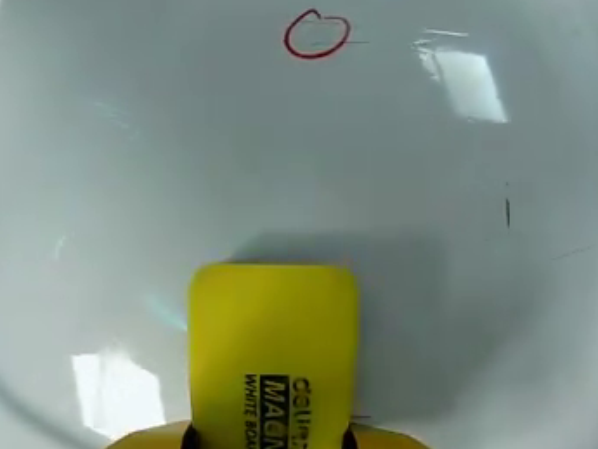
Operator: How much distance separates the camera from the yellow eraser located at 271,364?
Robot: That's 0.090 metres.
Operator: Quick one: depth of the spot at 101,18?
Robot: The camera is 0.144 metres from the spot at 101,18.
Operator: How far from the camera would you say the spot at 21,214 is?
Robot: That's 0.125 metres.
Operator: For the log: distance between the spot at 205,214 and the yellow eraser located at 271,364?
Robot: That's roughly 0.063 metres.
